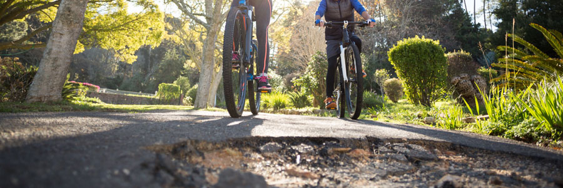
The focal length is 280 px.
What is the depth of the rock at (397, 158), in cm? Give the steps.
Endpoints: (386, 155), (407, 158)
Actual span ≈ 12.6 cm
Span in pixels = √((407 - 386)² + (158 - 155)²) = 21 px
Distance from the camera = focal length × actual span / span in pixels = 280 × 12.6 / 21 = 168.0 cm
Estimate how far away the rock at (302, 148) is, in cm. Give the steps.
Endpoints: (291, 147), (314, 148)
Actual span ≈ 13.2 cm
Span in pixels = √((314 - 291)² + (148 - 147)²) = 23 px
Distance from the camera = focal length × actual span / span in pixels = 280 × 13.2 / 23 = 160.7 cm
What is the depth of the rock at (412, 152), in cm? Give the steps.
Endpoints: (394, 150), (435, 154)
Actual span ≈ 25.6 cm
Span in pixels = √((435 - 394)² + (154 - 150)²) = 41 px
Distance from the camera = focal length × actual span / span in pixels = 280 × 25.6 / 41 = 174.8 cm
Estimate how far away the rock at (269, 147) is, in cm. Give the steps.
Endpoints: (259, 147), (282, 147)
Actual span ≈ 12.7 cm
Span in pixels = 282 - 259 = 23 px
Distance from the camera = focal length × actual span / span in pixels = 280 × 12.7 / 23 = 154.6 cm
